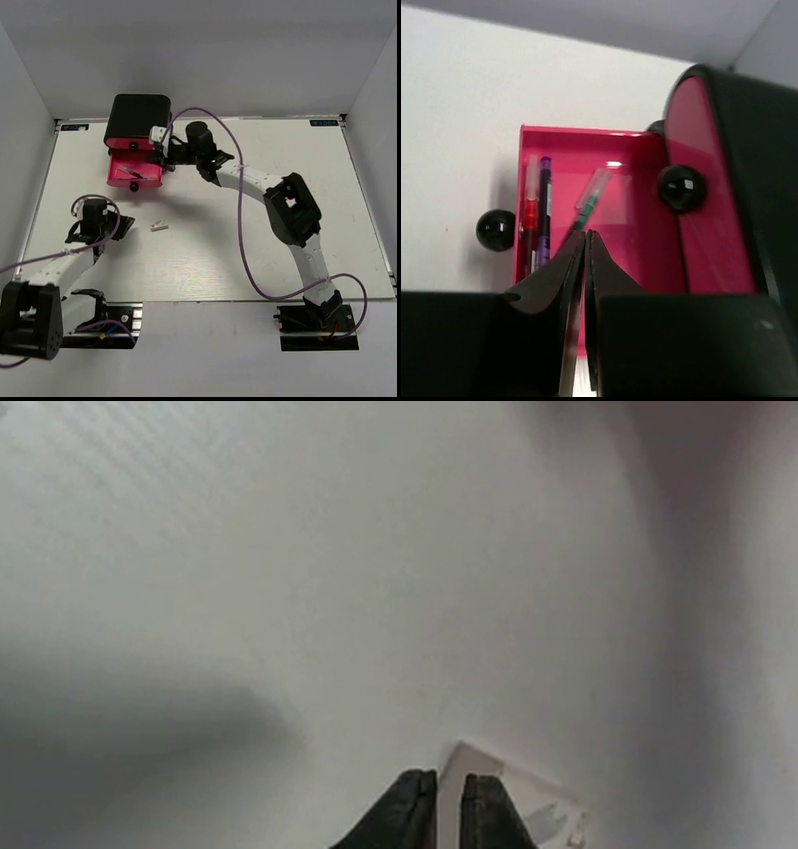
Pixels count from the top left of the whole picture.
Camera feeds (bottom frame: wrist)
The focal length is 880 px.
**To get my fingers lined up with the eraser at (540, 803), which way and how far do I move sideways in millimetres?**
20 millimetres to the right.

**How far ahead of the fingertips is the eraser at (540, 803), measured along the gripper's pointing direction in millimetres?**
39 millimetres.

